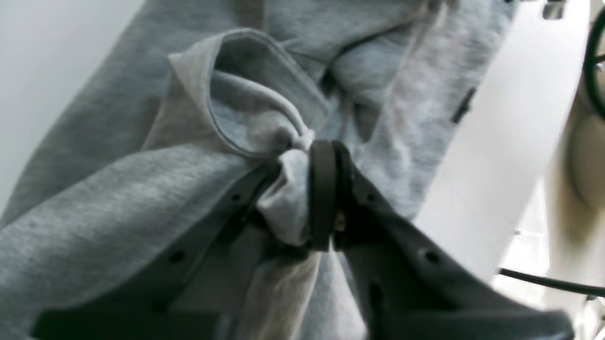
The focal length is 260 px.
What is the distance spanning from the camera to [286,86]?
0.141 meters

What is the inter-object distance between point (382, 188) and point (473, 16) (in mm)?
172

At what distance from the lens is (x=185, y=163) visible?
0.112 m

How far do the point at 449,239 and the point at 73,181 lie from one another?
0.825ft

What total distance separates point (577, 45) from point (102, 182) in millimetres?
433

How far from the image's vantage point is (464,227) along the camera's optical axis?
21.3 centimetres

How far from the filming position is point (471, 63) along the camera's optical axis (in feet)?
0.698

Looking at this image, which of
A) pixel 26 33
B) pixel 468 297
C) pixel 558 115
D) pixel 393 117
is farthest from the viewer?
pixel 558 115

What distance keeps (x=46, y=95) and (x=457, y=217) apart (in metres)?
0.278

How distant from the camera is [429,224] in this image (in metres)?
0.200

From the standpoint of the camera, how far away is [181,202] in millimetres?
108

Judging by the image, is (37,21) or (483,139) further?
(483,139)

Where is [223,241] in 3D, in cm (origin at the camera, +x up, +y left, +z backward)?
(-1.9, 2.3, -7.1)

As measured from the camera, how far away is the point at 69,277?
9.6 centimetres

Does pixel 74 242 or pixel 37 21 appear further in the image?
pixel 37 21

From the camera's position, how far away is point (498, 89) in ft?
0.748

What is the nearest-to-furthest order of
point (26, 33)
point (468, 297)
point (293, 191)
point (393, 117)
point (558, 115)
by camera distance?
1. point (468, 297)
2. point (293, 191)
3. point (26, 33)
4. point (393, 117)
5. point (558, 115)

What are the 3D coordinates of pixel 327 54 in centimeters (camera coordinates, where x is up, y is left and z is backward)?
(7.5, -1.3, -16.3)

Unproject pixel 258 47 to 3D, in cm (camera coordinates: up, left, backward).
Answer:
(6.3, 2.5, -12.9)

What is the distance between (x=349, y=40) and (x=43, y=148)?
7.02 inches

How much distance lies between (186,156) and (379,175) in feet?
0.421

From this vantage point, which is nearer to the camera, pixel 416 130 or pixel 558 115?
pixel 416 130

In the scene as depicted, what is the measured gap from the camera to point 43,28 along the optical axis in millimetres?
127
